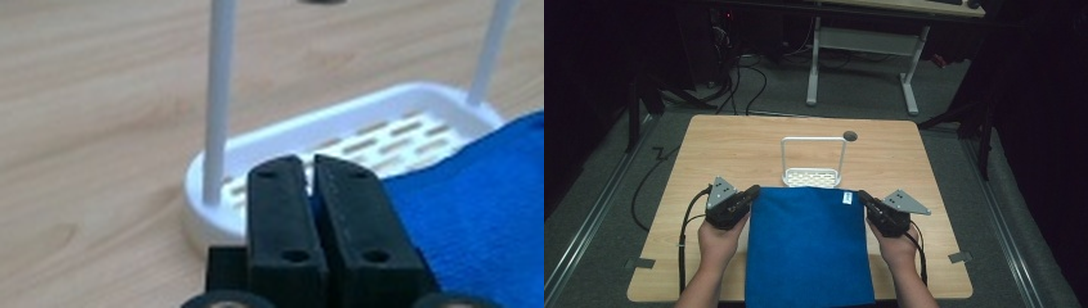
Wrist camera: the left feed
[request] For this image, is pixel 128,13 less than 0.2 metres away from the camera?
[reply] Nope.
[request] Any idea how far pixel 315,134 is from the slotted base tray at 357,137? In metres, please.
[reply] 0.024 metres.
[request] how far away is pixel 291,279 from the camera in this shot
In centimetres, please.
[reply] 7.8 centimetres.
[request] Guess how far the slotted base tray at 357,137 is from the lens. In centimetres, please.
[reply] 32.8 centimetres.
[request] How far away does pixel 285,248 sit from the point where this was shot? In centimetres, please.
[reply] 8.2 centimetres.
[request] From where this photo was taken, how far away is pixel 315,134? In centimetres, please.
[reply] 31.8 centimetres.
